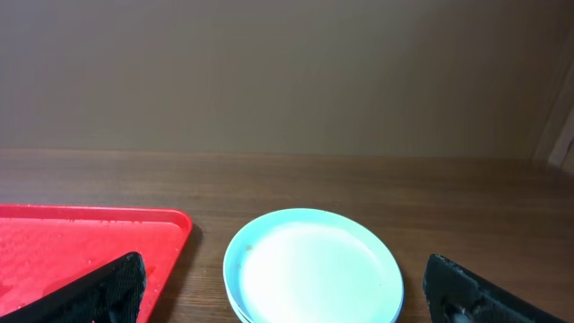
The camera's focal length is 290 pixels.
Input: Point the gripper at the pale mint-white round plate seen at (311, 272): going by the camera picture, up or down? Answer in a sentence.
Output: Shift down.
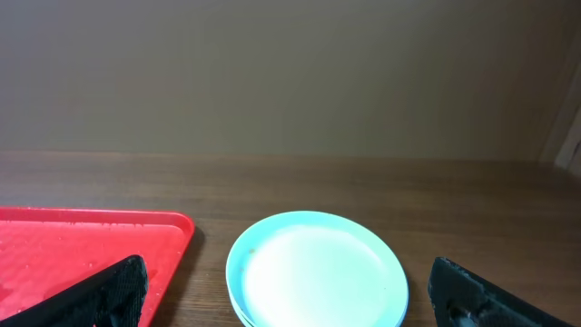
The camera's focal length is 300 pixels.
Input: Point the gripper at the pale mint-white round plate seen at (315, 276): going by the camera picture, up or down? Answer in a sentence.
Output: Shift down.
